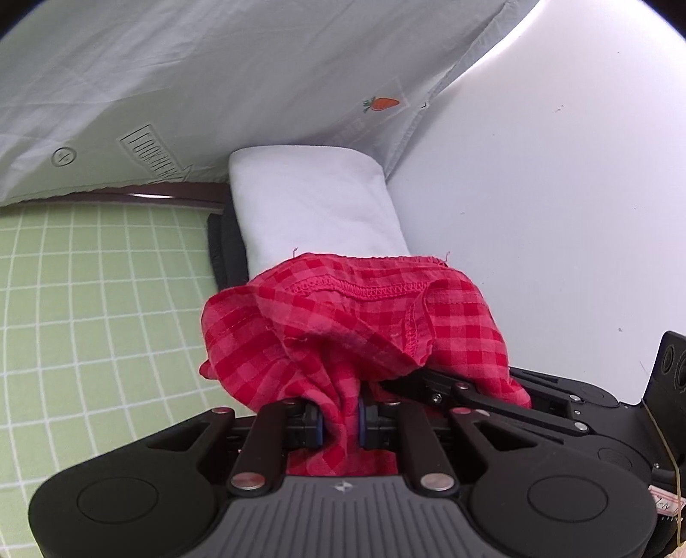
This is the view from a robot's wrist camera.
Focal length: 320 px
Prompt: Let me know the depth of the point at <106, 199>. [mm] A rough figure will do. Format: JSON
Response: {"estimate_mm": 330}

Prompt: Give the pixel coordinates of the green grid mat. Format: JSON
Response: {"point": [86, 309]}

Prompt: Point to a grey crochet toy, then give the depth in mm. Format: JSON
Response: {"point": null, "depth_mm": null}

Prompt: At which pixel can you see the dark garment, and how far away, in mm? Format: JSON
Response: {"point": [227, 253], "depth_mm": 363}

